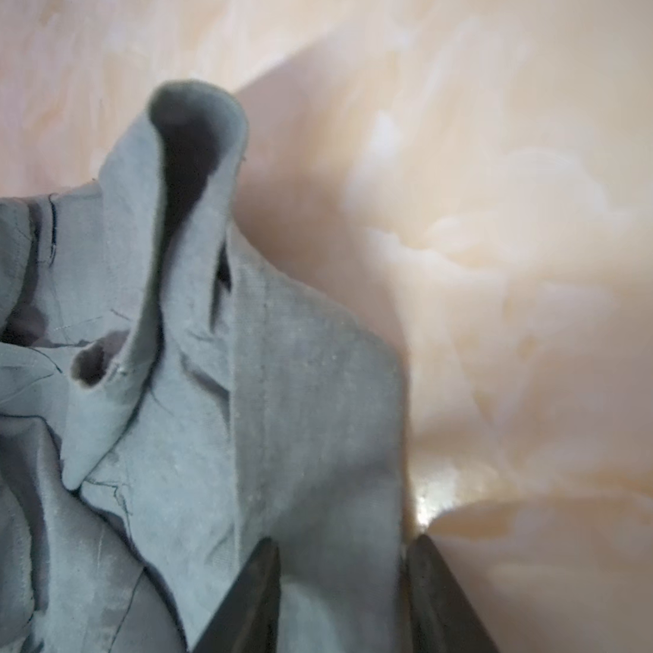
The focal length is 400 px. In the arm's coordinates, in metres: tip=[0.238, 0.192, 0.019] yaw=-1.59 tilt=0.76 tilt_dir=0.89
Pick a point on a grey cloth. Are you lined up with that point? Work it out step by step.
Grey cloth: at (126, 409)
Going straight down, the gripper lands at: (338, 561)
Offset right in the picture ≈ -0.088 m
Offset up in the picture ≈ 0.023 m
Picture right, in the arm's axes = (cos(yaw), sin(yaw)) = (cos(-1.59), sin(-1.59)) = (-0.019, -1.000)
Picture up, in the arm's axes = (-sin(yaw), cos(yaw)) = (1.000, -0.019)
Move = offset right × picture right + offset up × picture up = -0.088 × (-0.019, -1.000) + 0.023 × (1.000, -0.019) = (0.025, 0.088) m
Goal = tip + move = (0.238, 0.192) + (0.025, 0.088) = (0.263, 0.280) m
Distance to move = √(0.025² + 0.088²) = 0.091 m
Lined up (within 0.02 m)? 0.091 ≥ 0.02, so no
